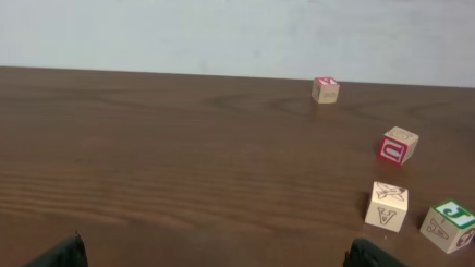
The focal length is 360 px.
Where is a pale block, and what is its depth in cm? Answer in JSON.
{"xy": [387, 208], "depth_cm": 31.0}
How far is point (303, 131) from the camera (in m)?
0.46
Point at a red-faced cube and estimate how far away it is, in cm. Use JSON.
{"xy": [400, 142], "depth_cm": 39.0}
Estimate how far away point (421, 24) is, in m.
0.54
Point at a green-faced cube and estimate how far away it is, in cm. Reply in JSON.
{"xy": [450, 223], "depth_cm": 29.1}
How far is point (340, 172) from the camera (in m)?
0.39
